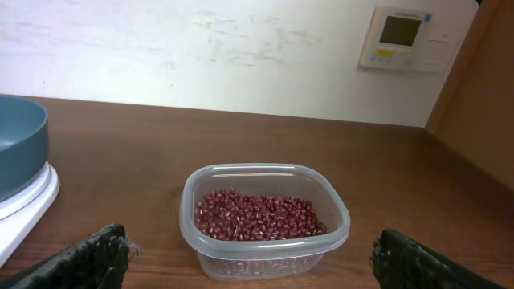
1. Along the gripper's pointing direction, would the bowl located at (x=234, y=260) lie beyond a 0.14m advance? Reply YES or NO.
NO
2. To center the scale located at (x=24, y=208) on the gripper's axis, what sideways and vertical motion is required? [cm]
24.3cm to the left; 10.3cm down
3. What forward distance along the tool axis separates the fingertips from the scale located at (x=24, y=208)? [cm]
14.5cm
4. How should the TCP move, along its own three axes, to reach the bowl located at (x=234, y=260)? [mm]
17mm to the left; 103mm down; 82mm forward
